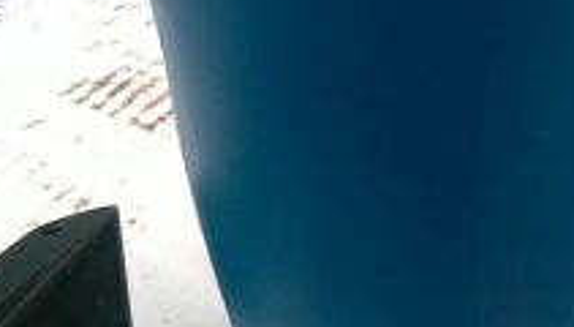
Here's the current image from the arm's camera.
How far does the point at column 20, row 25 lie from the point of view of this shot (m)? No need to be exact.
around 0.33 metres

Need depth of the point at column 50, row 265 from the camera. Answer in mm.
around 75 millimetres

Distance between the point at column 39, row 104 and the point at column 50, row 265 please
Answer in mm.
around 202 millimetres

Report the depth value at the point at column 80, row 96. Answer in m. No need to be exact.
around 0.26 metres

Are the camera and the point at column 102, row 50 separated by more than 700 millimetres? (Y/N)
N

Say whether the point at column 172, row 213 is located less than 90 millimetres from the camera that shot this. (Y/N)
N

